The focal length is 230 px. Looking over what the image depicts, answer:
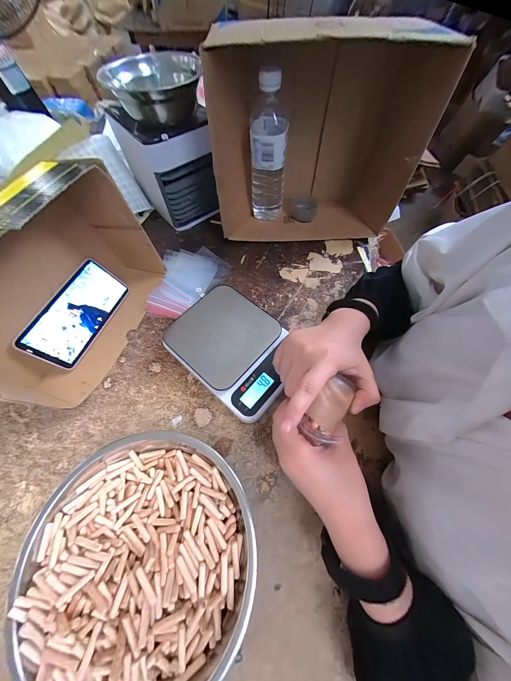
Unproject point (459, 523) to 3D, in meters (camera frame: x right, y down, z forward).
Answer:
(0.162, 0.145, 0.182)

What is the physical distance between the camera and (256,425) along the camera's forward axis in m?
0.322

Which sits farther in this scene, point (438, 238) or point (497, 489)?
point (438, 238)

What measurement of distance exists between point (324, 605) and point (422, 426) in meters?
0.214

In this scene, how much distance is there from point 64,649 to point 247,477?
197 mm

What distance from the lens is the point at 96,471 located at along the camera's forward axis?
0.258 m

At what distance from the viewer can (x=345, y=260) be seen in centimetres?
45.8

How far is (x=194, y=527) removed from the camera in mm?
229

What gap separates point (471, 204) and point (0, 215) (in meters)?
2.099

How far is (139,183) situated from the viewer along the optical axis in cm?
49.8

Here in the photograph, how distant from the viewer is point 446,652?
0.580 ft

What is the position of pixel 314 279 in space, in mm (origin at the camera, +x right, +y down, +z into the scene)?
(112, -116, 438)

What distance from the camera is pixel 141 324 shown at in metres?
0.396

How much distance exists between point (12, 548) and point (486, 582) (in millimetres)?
459

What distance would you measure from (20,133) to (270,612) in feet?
2.921

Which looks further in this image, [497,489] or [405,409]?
[405,409]

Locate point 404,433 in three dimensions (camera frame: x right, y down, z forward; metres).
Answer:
(0.155, 0.097, 0.240)

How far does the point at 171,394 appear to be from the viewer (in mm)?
343

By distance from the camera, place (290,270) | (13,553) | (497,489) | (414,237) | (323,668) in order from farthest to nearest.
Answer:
(414,237) > (290,270) > (13,553) > (323,668) > (497,489)

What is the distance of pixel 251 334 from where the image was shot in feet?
1.145

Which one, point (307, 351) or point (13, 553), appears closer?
point (307, 351)

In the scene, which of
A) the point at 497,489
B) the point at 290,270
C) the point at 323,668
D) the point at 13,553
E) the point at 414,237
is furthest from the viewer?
the point at 414,237

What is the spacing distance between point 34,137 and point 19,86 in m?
0.172
